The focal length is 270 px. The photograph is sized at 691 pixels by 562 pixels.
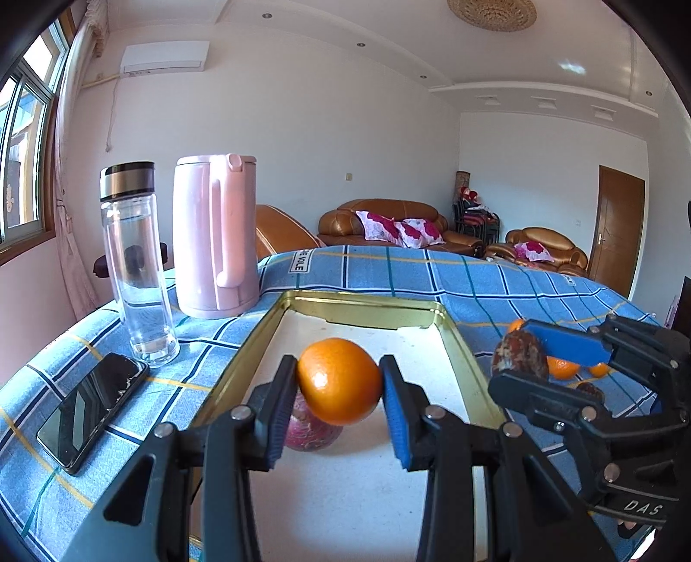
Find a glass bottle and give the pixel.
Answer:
(136,268)

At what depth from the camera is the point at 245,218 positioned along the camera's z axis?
277mm

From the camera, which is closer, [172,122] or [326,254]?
[326,254]

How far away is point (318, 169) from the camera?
2575mm

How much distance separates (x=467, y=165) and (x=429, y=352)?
4839mm

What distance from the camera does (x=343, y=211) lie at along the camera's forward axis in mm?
2713

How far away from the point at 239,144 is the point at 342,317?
2.362 meters

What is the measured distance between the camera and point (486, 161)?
356.6cm

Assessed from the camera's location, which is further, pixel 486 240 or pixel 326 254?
pixel 486 240

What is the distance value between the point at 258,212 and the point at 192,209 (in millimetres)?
1139

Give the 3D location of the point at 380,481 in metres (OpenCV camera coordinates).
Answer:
(0.028, 0.122, 0.140)

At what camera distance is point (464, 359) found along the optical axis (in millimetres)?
216

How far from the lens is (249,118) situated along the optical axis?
1.944 m

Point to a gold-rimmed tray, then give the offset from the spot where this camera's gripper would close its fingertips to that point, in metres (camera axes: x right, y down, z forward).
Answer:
(367, 301), offset (0.037, -0.027, 0.189)

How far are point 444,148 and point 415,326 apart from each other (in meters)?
4.448

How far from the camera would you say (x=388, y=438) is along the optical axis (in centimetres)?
17.7

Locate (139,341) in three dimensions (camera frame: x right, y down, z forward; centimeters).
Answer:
(-21.3, 5.0, 22.2)

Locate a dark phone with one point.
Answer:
(91, 411)

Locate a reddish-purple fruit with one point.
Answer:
(309, 435)

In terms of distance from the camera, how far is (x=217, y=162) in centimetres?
25.2

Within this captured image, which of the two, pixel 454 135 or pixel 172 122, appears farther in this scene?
pixel 454 135

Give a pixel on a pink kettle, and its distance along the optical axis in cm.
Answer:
(216, 234), 29.4 cm
